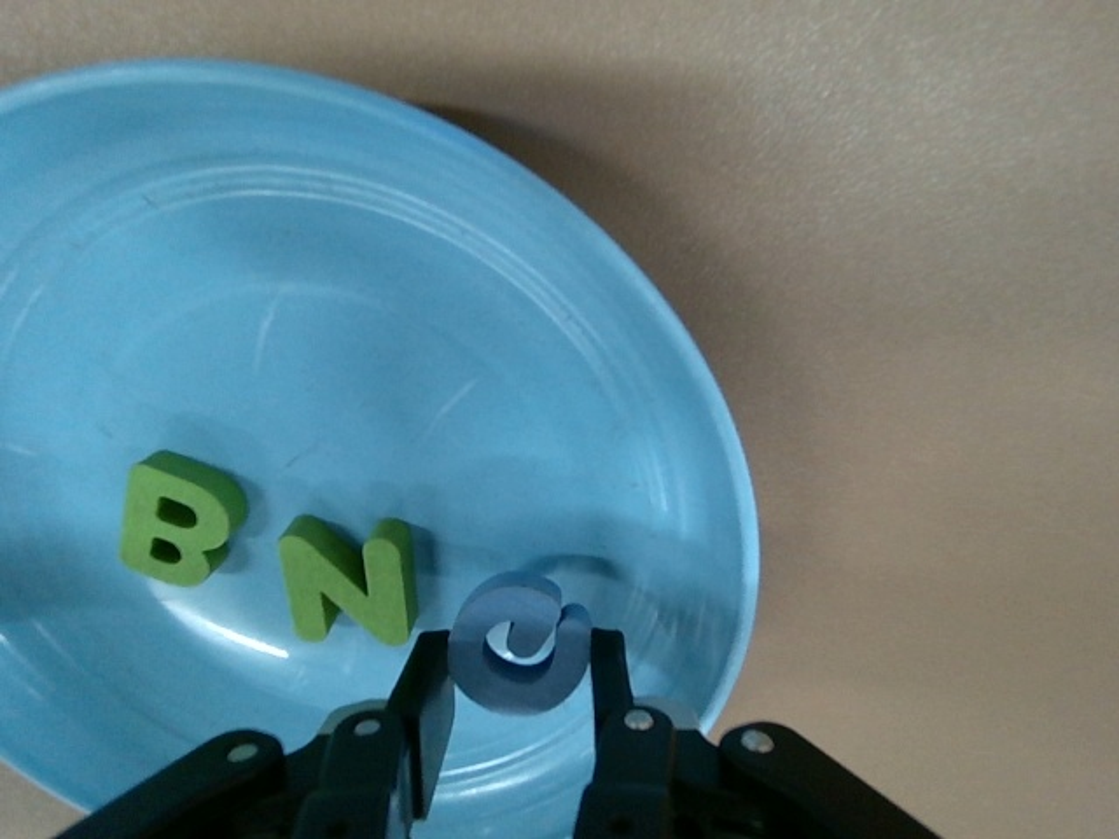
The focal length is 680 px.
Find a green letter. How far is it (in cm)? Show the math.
Pixel: (184, 507)
Endpoints: (126, 500), (225, 539)
Apparent size = sqrt((225 - 126)^2 + (539 - 500)^2) = 106 px
Real size: about 2.4 cm
Depth = focal length * real size / apparent size = 680 * 2.4 / 106 = 15.4 cm
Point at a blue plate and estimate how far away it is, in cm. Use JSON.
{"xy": [277, 278], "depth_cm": 13.9}
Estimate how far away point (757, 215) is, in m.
0.131
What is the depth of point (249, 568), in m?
0.167
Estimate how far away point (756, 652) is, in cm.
17.1
